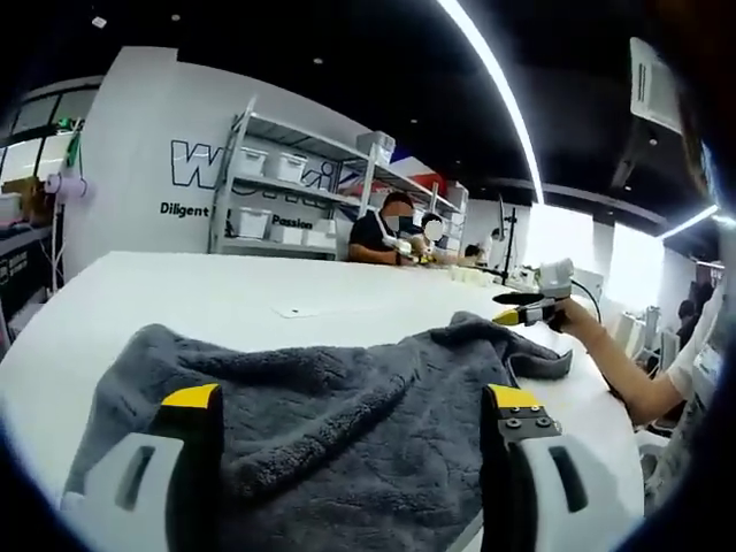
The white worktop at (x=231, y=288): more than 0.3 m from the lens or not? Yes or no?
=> Yes.
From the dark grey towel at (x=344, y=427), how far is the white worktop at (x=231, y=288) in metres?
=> Approximately 0.413 m.
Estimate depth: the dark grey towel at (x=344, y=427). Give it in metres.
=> Approximately 0.142 m.
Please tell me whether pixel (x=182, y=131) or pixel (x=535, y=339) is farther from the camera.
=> Pixel (x=182, y=131).
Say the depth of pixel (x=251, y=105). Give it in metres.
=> Approximately 1.500 m.
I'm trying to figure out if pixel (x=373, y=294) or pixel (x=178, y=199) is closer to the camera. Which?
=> Pixel (x=373, y=294).
